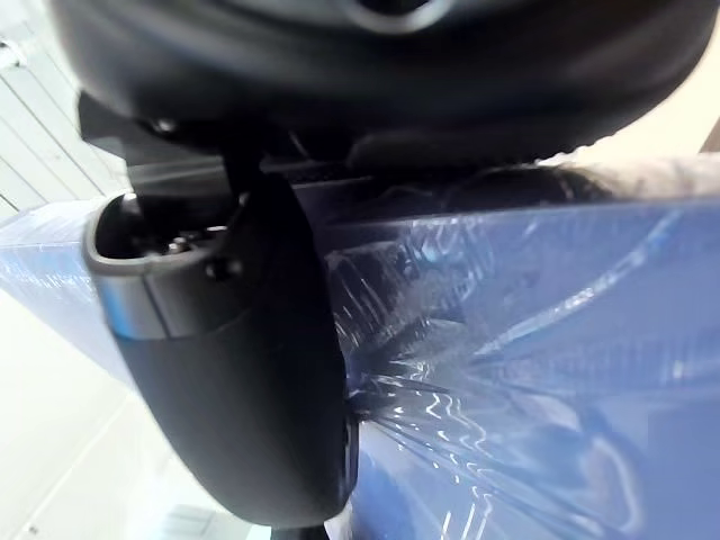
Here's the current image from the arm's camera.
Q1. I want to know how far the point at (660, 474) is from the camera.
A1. 8 cm, roughly.

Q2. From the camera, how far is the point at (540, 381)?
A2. Roughly 8 cm.

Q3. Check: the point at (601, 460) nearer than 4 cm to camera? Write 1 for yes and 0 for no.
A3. 0

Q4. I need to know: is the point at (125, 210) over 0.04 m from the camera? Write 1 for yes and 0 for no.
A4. 1

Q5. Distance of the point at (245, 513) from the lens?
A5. Estimated at 8 cm.

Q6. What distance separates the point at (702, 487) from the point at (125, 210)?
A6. Best guess: 14 cm.

